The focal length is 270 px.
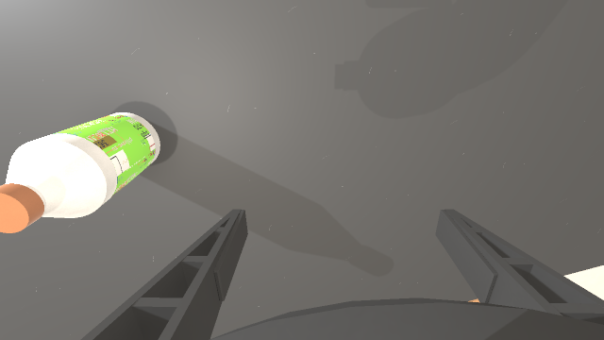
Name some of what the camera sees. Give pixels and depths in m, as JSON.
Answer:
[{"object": "bottle", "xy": [75, 169], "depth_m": 0.205}]

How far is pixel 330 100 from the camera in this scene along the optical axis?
0.331 metres

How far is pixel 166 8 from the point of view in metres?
0.280

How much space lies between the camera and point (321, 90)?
0.326 m

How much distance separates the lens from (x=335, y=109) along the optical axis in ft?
1.102

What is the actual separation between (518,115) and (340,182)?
0.255 metres

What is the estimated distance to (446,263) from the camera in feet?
1.475

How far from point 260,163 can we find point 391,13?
23.2 centimetres

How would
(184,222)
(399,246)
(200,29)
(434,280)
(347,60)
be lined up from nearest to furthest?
(200,29) < (347,60) < (184,222) < (399,246) < (434,280)

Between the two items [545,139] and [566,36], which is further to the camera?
[545,139]

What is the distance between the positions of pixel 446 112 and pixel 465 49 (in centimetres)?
7.6

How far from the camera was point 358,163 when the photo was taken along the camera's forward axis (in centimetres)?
36.7

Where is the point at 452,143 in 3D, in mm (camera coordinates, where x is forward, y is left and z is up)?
(369, -205, 37)

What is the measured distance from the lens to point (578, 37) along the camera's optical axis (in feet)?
1.091

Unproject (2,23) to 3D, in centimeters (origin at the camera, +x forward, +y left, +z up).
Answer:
(27.1, 29.9, 14.7)

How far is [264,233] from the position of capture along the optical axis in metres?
0.393

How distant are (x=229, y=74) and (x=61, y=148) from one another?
0.171 meters

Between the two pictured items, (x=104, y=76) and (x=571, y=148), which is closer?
(x=104, y=76)
